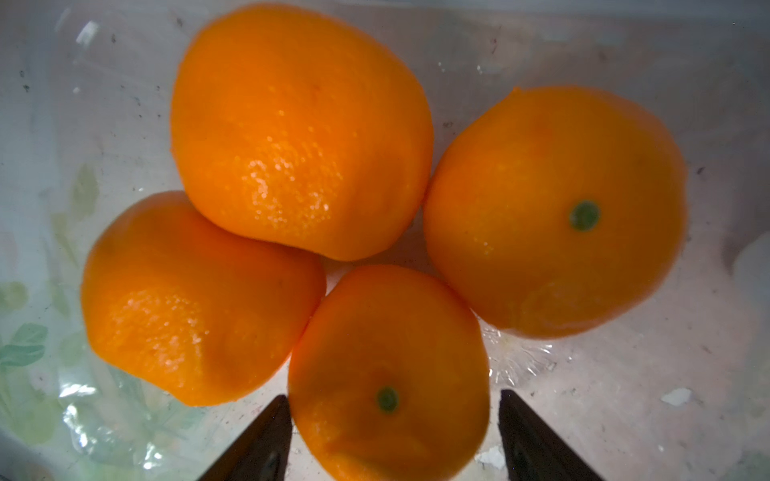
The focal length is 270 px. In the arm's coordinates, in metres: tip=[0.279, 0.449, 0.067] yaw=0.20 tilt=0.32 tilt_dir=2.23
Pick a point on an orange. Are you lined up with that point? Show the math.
Orange: at (199, 301)
Where the gripper would land: (389, 401)
Gap right in the image ≈ -0.050 m
Gap up in the image ≈ 0.040 m
Image right, in the arm's axes = (cos(yaw), sin(yaw)) = (cos(0.20), sin(0.20)) = (0.980, 0.199)
Image up, in the arm's axes = (-sin(yaw), cos(yaw)) = (-0.199, 0.980)
Move = gap right * image right + gap up * image up = -0.050 * (0.980, 0.199) + 0.040 * (-0.199, 0.980) = (-0.057, 0.029) m
Goal = tip + move = (0.279, 0.449) + (-0.057, 0.029) = (0.222, 0.478) m
Length of the move = sqrt((-0.057)^2 + 0.029^2) = 0.064 m
Lined up (within 0.02 m)? 0.064 >= 0.02, so no
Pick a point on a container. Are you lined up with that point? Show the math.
Container: at (651, 391)
Where the gripper would land: (389, 401)
Gap right in the image ≈ 0.124 m
Gap up in the image ≈ -0.022 m (as if seen from straight overhead; perspective puts the point's pixel above the landing spot)
Image right, in the arm's axes = (cos(yaw), sin(yaw)) = (cos(0.20), sin(0.20)) = (0.980, 0.199)
Image up, in the arm's axes = (-sin(yaw), cos(yaw)) = (-0.199, 0.980)
Move = gap right * image right + gap up * image up = 0.124 * (0.980, 0.199) + (-0.022) * (-0.199, 0.980) = (0.126, 0.003) m
Goal = tip + move = (0.279, 0.449) + (0.126, 0.003) = (0.405, 0.452) m
Length of the move = sqrt(0.126^2 + 0.003^2) = 0.126 m
Lined up (within 0.02 m)? 0.126 >= 0.02, so no
